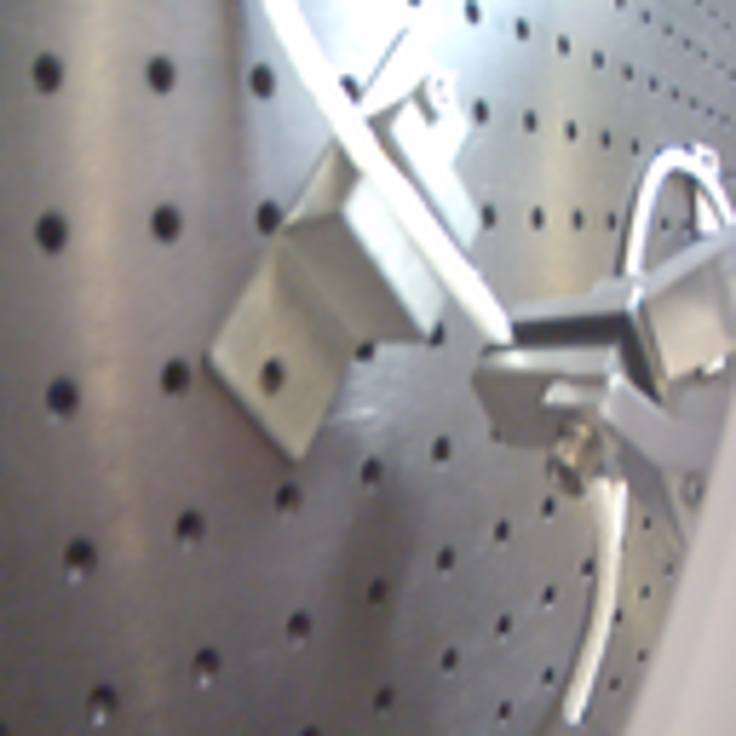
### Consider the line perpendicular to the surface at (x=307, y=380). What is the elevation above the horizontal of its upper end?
87°

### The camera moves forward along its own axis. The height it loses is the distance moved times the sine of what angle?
54°

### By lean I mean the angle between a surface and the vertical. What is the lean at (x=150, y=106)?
90°

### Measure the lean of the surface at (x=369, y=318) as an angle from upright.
1°

